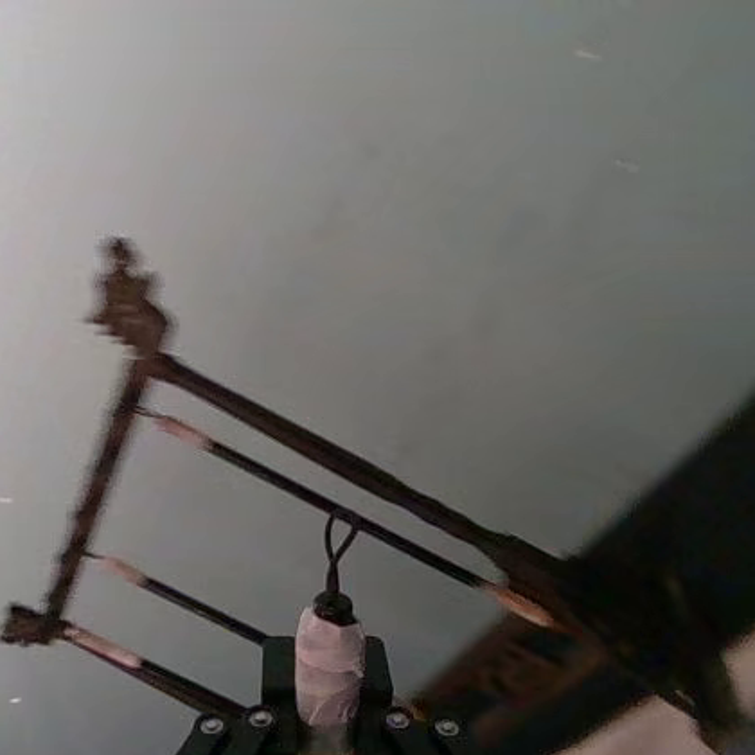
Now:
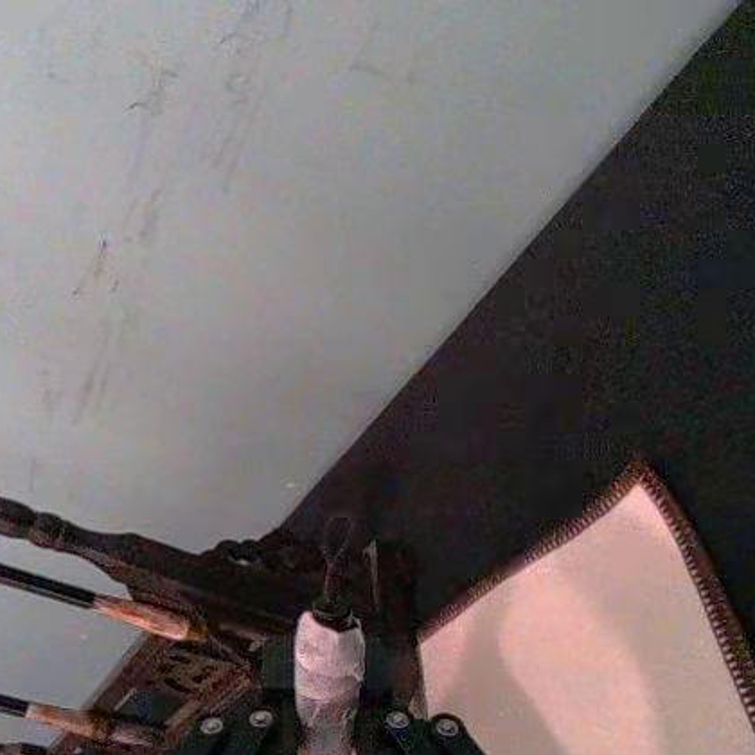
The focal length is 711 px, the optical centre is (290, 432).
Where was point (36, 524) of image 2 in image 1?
[448, 517]
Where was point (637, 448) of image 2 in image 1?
out of view
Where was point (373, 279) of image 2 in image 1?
[659, 371]
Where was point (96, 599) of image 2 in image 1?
[482, 582]
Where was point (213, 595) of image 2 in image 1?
[571, 588]
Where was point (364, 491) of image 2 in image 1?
[639, 549]
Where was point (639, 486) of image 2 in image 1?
out of view
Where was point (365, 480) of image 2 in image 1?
[639, 541]
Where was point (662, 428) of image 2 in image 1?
out of view
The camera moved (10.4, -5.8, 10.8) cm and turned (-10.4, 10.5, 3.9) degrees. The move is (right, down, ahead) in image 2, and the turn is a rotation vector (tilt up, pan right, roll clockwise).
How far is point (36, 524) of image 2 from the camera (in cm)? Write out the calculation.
In image 1: (448, 517)
Lens distortion: small
Corrected for the turn = (448, 517) rotated by (10.4, -10.5, -3.9) degrees = (315, 380)
Parallax in x = 315 − 36 = 279 px
Pixels from centre = 315 − 290 = 25 px
Depth = (focal length × move right − pixels from centre × move ahead) ÷ parallax = (711 × 10.4 − 25 × 10.8) ÷ 279 = (7394.4 − 270) ÷ 279 = 7124.4 ÷ 279 = 25.5 cm
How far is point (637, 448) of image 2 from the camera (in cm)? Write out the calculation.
In image 1: out of view, so can't triangulate
Depth ≈ 23.3 cm
